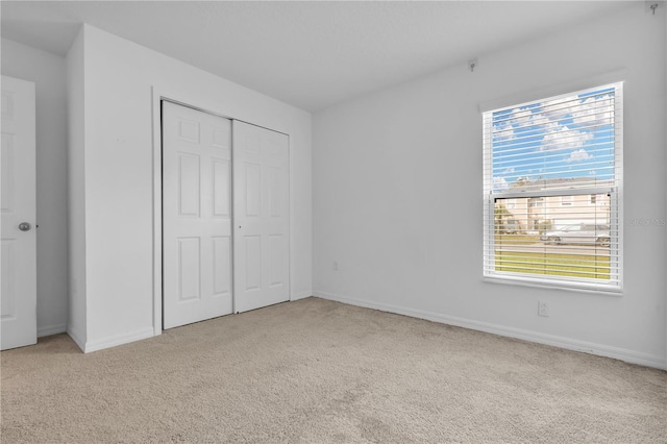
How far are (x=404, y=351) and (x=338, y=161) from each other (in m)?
2.46

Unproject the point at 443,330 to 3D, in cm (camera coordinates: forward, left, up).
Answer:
(298, -100, -99)

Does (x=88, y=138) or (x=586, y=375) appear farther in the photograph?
(x=88, y=138)

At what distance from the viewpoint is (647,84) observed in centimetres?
224

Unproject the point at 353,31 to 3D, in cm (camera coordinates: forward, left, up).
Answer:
(261, -16, 152)

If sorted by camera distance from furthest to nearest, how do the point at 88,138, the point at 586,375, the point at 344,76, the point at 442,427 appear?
1. the point at 344,76
2. the point at 88,138
3. the point at 586,375
4. the point at 442,427

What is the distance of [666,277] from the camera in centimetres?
217

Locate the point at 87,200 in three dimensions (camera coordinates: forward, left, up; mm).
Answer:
(2514, 1895, 164)

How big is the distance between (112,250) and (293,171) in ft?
7.24

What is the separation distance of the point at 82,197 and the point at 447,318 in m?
3.33

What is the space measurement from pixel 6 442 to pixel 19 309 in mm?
1573

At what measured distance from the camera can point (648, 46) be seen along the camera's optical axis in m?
2.24

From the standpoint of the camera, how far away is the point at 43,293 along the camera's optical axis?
287cm

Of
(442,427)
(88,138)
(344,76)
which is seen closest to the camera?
(442,427)

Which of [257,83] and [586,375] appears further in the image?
[257,83]

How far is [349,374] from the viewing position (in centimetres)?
212

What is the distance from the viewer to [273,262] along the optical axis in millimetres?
3988

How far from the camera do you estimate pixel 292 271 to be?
419 cm

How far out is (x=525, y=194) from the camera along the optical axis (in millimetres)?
2785

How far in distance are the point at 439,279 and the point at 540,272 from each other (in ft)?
2.86

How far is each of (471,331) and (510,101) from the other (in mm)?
2054

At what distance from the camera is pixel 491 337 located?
111 inches
